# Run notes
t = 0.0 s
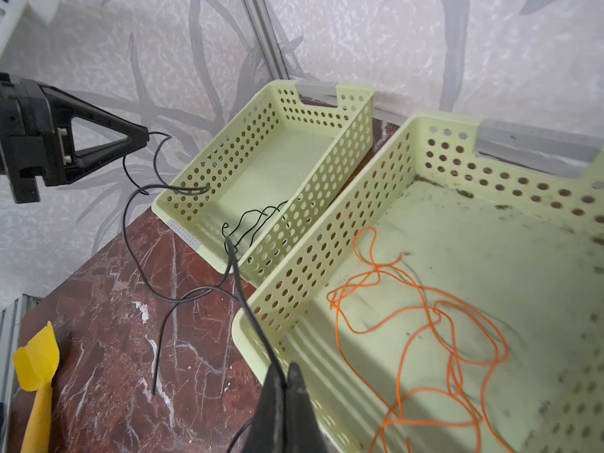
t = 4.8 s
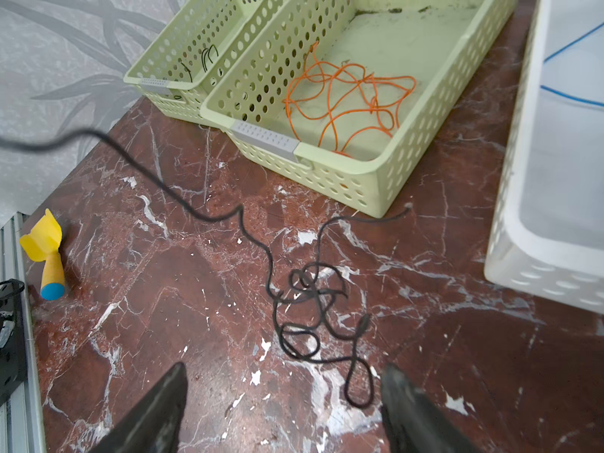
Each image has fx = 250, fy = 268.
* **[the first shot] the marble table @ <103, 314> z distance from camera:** 15 in
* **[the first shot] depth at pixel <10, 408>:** 14 in
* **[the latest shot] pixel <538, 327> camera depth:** 7 in
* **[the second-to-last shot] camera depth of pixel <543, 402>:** 8 in
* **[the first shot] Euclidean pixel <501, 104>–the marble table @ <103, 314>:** 25 in
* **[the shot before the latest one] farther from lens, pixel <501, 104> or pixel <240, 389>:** pixel <501, 104>
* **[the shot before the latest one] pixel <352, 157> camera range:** 14 in
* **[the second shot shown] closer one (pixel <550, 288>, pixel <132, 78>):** pixel <550, 288>
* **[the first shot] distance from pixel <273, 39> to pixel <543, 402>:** 26 in
